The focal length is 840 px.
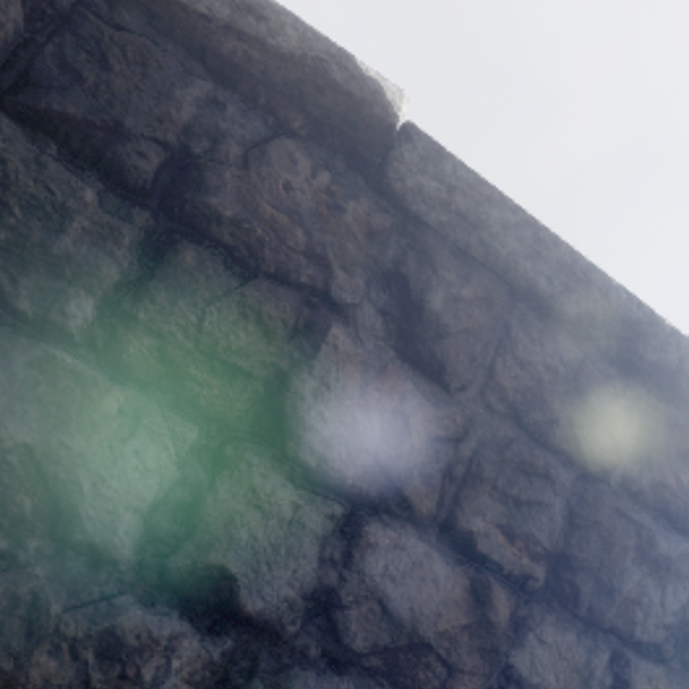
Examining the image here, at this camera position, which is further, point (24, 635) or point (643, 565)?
point (643, 565)

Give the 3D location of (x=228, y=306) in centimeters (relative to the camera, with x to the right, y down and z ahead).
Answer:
(-27, -8, 223)

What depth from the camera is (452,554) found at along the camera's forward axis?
2.29m

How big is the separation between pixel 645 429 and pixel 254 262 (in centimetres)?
139

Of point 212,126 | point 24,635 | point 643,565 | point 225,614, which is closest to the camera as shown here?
point 24,635

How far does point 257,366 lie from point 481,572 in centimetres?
85

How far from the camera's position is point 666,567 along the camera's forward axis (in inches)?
102

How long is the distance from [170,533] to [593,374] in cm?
140

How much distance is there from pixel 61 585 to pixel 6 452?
0.31 meters

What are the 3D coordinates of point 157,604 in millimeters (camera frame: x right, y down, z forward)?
(-410, 601, 1981)

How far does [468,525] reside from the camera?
2.33 metres

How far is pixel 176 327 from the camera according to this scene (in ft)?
7.10

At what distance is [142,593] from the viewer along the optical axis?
1.98 meters

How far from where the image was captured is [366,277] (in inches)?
94.6

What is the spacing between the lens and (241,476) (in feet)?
6.98

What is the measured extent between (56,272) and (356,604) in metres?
1.06

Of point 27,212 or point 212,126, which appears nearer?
point 27,212

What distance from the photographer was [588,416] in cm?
260

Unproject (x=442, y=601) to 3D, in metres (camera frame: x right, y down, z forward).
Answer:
(0.28, 0.71, 2.25)

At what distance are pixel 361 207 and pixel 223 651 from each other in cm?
124

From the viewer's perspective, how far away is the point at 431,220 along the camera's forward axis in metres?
2.52

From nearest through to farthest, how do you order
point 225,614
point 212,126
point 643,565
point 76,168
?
point 225,614 < point 76,168 < point 212,126 < point 643,565

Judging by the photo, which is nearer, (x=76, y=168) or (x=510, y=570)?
(x=76, y=168)
